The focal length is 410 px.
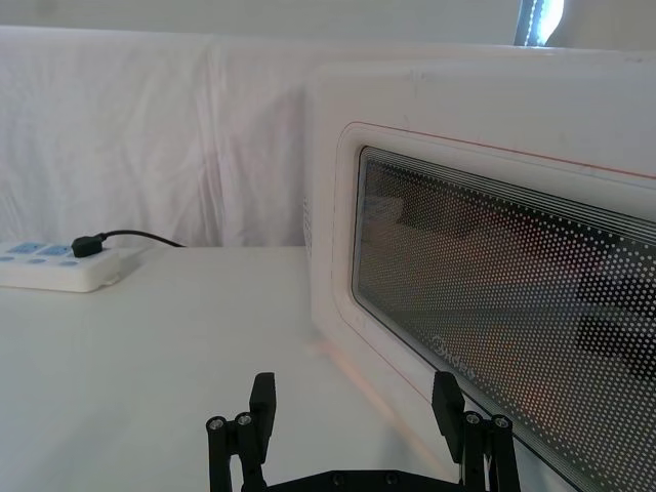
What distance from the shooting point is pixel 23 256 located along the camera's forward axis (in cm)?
50.6

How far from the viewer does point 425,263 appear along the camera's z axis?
250 millimetres

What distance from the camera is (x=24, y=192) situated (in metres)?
0.635

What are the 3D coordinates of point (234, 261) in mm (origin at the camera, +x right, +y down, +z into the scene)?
(-138, 23, 576)

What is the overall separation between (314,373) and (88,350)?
0.216 meters

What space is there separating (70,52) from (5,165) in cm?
20.4

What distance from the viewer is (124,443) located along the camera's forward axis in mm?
284

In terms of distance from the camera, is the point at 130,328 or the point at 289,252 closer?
the point at 130,328

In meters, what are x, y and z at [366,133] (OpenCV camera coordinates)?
(0.024, -0.077, 0.279)

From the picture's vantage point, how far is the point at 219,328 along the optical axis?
422 millimetres

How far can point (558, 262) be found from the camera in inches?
6.89

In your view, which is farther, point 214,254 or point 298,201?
point 298,201

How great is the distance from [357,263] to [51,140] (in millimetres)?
559

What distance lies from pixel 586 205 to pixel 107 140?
2.147ft

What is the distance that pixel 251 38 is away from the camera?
60.2 centimetres

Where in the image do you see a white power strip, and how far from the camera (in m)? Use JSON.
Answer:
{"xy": [62, 269], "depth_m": 0.479}

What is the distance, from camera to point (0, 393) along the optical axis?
1.074 ft

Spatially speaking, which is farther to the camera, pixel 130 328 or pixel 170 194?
pixel 170 194
